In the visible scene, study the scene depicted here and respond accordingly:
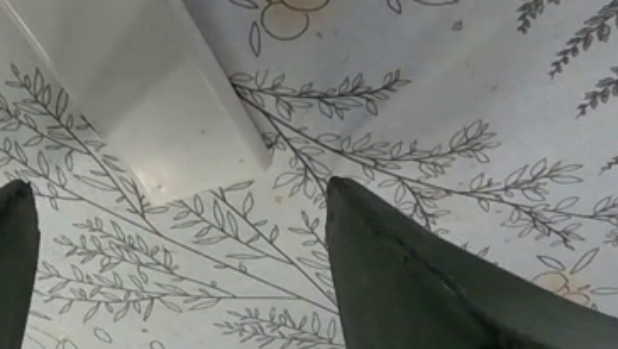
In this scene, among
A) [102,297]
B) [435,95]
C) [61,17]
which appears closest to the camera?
[61,17]

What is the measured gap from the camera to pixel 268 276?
18.3 centimetres

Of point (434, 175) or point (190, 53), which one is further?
point (434, 175)

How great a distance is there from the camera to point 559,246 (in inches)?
7.17

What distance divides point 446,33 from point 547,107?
2.9cm

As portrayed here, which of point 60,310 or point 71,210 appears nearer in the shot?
point 71,210

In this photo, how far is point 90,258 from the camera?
6.86 inches

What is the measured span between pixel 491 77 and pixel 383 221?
0.042 meters

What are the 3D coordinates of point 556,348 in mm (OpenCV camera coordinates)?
(21, 15, 70)

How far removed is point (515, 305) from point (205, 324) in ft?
0.402

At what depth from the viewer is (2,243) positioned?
11.5 cm

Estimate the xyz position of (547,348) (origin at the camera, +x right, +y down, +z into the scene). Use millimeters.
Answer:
(20, 15, 70)

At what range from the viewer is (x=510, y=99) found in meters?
0.148

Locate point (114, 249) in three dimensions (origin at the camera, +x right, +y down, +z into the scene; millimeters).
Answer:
(-47, 18, 173)

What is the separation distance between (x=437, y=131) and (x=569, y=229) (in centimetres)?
4.6

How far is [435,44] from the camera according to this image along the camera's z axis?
138 mm

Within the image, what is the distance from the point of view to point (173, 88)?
0.138 m

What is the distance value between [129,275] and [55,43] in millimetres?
71

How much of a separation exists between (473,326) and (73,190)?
0.103 meters

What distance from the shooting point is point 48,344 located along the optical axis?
199mm

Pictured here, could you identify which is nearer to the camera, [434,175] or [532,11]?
[532,11]

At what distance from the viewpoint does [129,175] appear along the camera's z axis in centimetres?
15.5

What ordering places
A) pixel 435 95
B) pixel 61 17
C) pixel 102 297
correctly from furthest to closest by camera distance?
pixel 102 297 > pixel 435 95 > pixel 61 17
